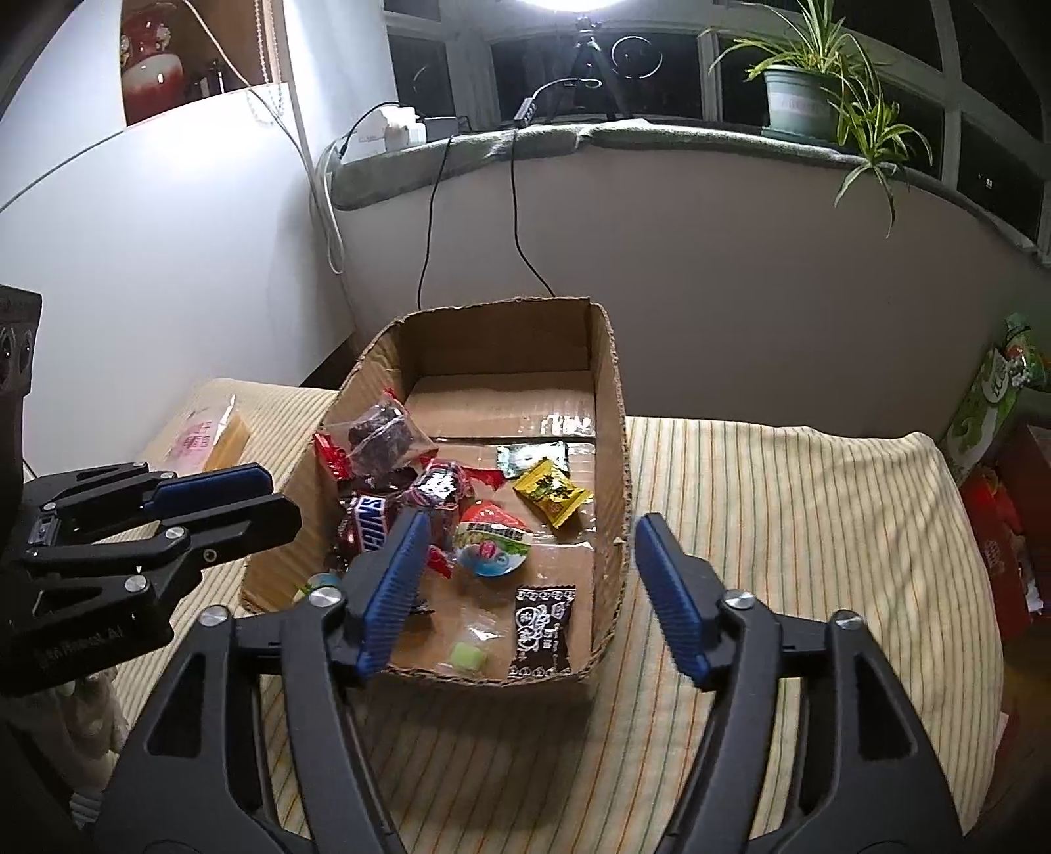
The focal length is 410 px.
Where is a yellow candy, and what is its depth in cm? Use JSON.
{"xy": [551, 493], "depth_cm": 22.7}
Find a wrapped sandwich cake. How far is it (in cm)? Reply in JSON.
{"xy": [210, 433], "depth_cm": 27.4}
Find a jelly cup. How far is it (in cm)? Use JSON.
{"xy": [491, 545], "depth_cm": 19.2}
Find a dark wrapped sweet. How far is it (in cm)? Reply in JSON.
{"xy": [542, 631], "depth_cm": 16.3}
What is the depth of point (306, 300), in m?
0.61
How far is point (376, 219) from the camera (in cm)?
55.9
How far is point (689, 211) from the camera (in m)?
0.43
